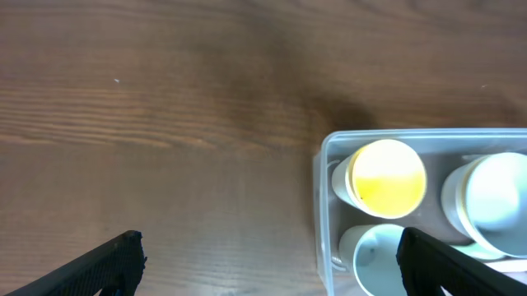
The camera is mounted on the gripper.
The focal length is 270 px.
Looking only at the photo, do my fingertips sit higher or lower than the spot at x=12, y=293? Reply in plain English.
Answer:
The fingertips are higher in the photo.
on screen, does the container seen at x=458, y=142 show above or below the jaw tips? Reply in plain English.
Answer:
The container seen at x=458, y=142 appears above the jaw tips in the image.
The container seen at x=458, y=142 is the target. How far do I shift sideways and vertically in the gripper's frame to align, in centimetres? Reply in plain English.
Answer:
The alignment correction needed for the container seen at x=458, y=142 in the gripper's frame is 22.7 centimetres to the right and 5.9 centimetres down.
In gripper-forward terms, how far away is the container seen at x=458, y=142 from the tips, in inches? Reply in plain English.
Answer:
For the fingertips to be even with the container seen at x=458, y=142, the arm must advance 8.4 inches.
